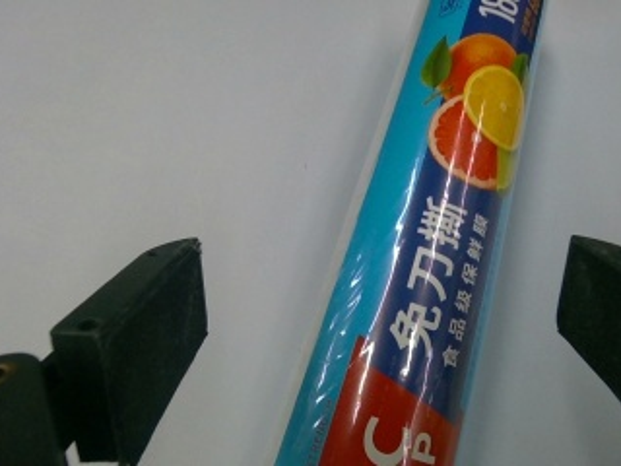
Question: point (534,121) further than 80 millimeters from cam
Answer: Yes

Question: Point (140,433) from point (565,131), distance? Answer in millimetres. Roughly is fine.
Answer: 205 millimeters

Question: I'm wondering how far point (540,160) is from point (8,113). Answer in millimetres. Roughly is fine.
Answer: 341 millimeters

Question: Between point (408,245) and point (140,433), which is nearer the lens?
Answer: Point (140,433)

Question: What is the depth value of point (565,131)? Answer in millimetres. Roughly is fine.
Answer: 189 millimeters

